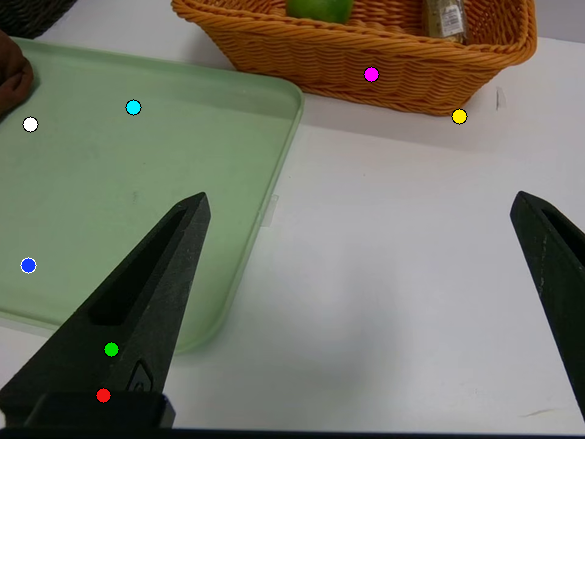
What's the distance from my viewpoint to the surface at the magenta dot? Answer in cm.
The depth is 34.0cm.
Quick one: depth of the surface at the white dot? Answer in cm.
I'd estimate 37.8cm.
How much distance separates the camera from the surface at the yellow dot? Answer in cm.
Roughly 37.2cm from the viewpoint.
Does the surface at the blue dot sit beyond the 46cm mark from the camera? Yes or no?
No.
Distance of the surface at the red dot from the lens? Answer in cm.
It's roughly 6.3cm from the lens.
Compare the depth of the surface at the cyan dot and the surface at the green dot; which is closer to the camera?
Looks like the surface at the green dot.
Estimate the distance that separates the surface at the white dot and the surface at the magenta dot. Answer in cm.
It comes to 31.0cm.
